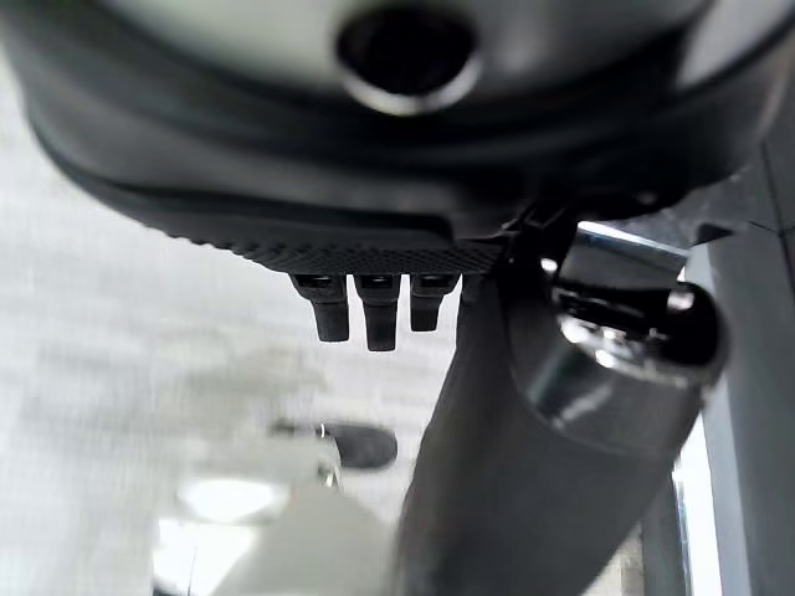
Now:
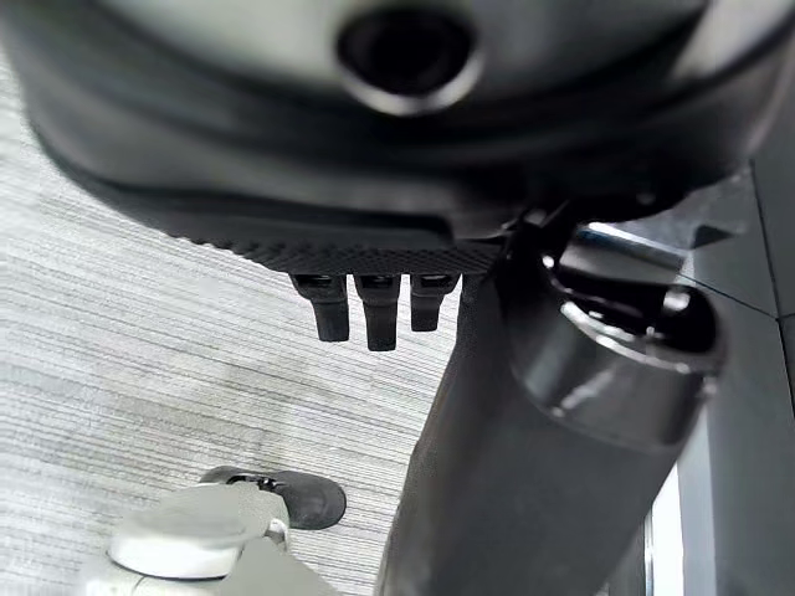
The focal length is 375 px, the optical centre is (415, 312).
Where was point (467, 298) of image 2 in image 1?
on the gripper
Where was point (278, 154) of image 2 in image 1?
on the gripper
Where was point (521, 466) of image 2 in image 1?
on the gripper
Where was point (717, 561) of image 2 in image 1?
[733, 444]
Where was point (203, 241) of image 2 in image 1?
on the gripper
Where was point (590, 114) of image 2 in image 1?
on the gripper
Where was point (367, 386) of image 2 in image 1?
hidden
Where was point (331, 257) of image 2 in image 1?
on the gripper
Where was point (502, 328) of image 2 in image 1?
on the gripper
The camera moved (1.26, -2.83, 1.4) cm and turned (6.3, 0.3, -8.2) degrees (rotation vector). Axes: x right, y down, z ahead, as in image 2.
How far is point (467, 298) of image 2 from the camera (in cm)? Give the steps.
Same point in image 1: it moves with the camera, so can't triangulate
Depth ≈ 11.3 cm
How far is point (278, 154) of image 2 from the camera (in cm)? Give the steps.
Same point in image 1: it moves with the camera, so can't triangulate
Depth ≈ 5.2 cm
